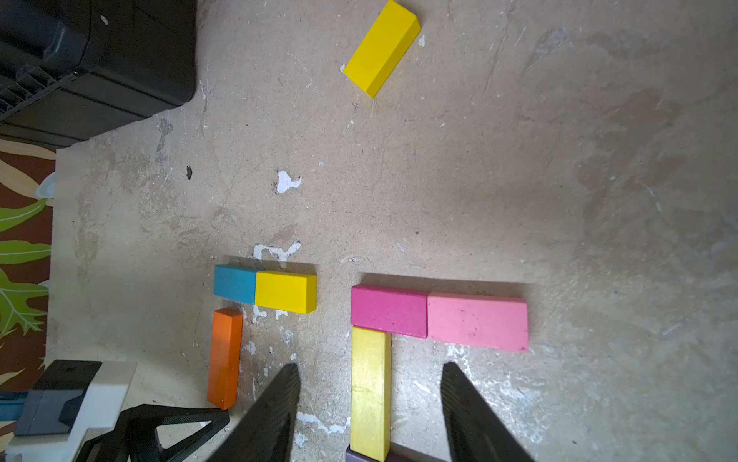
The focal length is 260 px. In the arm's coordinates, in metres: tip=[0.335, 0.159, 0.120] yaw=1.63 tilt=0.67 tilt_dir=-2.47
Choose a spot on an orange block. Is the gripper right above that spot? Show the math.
Orange block: at (226, 318)
Going straight down, the gripper lands at: (425, 318)
Gap right in the picture ≈ -0.202 m
Gap up in the picture ≈ -0.022 m
Picture right, in the arm's axes = (cos(yaw), sin(yaw)) = (cos(1.63), sin(1.63)) = (-0.059, 0.998)
Picture up, in the arm's axes = (-sin(yaw), cos(yaw)) = (-0.998, -0.059)
Move = gap right * picture right + gap up * picture up = -0.202 * (-0.059, 0.998) + (-0.022) * (-0.998, -0.059) = (0.034, -0.200) m
New position = tip + move = (0.335, 0.159) + (0.034, -0.200) = (0.369, -0.041) m
Distance to move = sqrt(0.034^2 + (-0.200)^2) = 0.203 m
Lined up (within 0.02 m)? 0.203 >= 0.02, so no
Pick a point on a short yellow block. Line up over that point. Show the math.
Short yellow block: at (285, 291)
Going straight down, the gripper lands at: (425, 318)
Gap right in the picture ≈ -0.125 m
Gap up in the picture ≈ 0.008 m
Picture right, in the arm's axes = (cos(yaw), sin(yaw)) = (cos(1.63), sin(1.63)) = (-0.059, 0.998)
Picture up, in the arm's axes = (-sin(yaw), cos(yaw)) = (-0.998, -0.059)
Move = gap right * picture right + gap up * picture up = -0.125 * (-0.059, 0.998) + 0.008 * (-0.998, -0.059) = (-0.001, -0.125) m
New position = tip + move = (0.335, 0.159) + (-0.001, -0.125) = (0.334, 0.034) m
Distance to move = sqrt((-0.001)^2 + (-0.125)^2) = 0.125 m
Lined up before the move (within 0.02 m)? 0.125 >= 0.02, so no
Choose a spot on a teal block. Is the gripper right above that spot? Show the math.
Teal block: at (234, 286)
Going straight down, the gripper lands at: (425, 318)
Gap right in the picture ≈ -0.190 m
Gap up in the picture ≈ 0.008 m
Picture right, in the arm's axes = (cos(yaw), sin(yaw)) = (cos(1.63), sin(1.63)) = (-0.059, 0.998)
Picture up, in the arm's axes = (-sin(yaw), cos(yaw)) = (-0.998, -0.059)
Move = gap right * picture right + gap up * picture up = -0.190 * (-0.059, 0.998) + 0.008 * (-0.998, -0.059) = (0.003, -0.190) m
New position = tip + move = (0.335, 0.159) + (0.003, -0.190) = (0.338, -0.031) m
Distance to move = sqrt(0.003^2 + (-0.190)^2) = 0.190 m
Lined up (within 0.02 m)? 0.190 >= 0.02, so no
